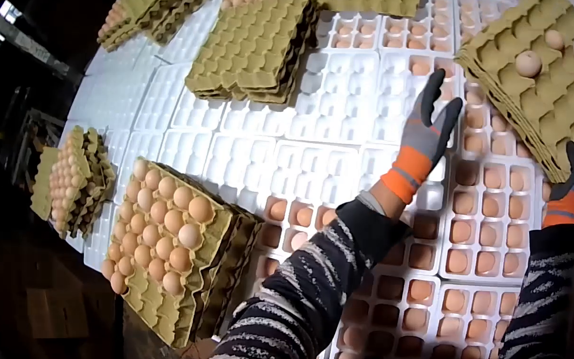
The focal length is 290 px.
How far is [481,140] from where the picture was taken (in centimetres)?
50.0

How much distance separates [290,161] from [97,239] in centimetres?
74.3

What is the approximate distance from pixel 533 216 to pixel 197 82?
810mm

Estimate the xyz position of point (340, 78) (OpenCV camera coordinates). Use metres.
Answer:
(0.128, -0.255, 0.694)

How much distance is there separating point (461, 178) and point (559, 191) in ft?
0.678

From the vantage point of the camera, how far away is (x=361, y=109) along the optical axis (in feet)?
2.156

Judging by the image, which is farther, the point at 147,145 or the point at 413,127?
the point at 147,145

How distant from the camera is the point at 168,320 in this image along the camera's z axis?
1.553 feet

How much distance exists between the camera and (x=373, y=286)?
0.500 m

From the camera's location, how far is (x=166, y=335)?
46.4 centimetres

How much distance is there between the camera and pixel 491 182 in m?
0.481

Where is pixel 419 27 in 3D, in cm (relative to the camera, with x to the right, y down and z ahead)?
(31.7, -38.6, 60.6)

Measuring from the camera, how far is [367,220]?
0.341m

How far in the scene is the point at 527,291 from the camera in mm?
304

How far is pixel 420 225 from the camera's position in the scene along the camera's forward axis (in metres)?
0.515

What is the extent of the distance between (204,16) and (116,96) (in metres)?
0.460

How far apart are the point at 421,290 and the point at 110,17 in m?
1.586

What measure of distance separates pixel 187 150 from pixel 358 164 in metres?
0.448

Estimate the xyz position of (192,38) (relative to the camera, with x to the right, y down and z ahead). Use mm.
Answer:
(-349, -471, 893)
